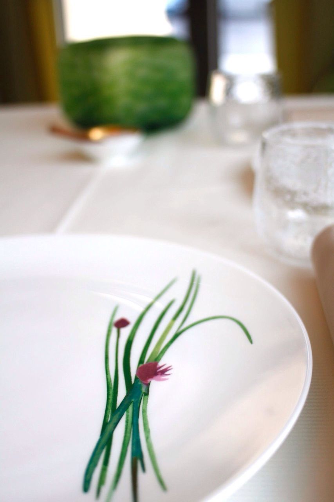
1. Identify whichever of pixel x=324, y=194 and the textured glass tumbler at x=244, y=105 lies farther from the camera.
the textured glass tumbler at x=244, y=105
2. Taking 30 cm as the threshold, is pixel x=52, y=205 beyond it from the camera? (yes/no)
yes
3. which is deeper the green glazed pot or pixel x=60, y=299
the green glazed pot
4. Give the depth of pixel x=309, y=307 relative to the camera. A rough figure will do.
~56 cm
